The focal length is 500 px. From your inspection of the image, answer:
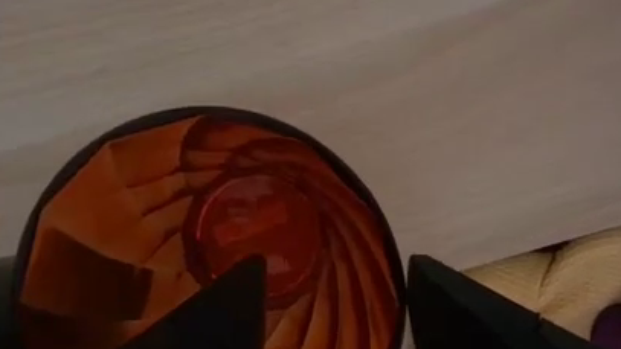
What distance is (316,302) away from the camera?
0.123m

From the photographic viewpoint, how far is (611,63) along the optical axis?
23.0 centimetres

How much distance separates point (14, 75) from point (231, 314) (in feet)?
0.682

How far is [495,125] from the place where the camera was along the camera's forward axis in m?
0.229

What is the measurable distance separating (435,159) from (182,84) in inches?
4.76

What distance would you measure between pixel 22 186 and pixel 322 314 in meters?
0.176

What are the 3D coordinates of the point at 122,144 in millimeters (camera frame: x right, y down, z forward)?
(-43, -7, 112)

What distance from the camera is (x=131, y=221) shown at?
0.397 feet

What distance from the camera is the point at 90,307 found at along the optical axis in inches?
4.62

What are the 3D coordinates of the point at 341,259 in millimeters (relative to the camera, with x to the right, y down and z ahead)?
(8, 21, 122)

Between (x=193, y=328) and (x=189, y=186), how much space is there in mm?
59

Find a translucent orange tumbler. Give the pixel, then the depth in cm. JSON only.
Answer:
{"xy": [160, 223], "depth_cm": 12.4}

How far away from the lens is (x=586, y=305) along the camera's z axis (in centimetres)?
24.6

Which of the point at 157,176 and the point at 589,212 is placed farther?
the point at 589,212

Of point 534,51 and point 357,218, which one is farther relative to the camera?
point 534,51

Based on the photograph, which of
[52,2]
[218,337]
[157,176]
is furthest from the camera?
[52,2]

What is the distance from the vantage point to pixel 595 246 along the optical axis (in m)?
0.235

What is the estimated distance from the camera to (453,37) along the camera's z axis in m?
0.228
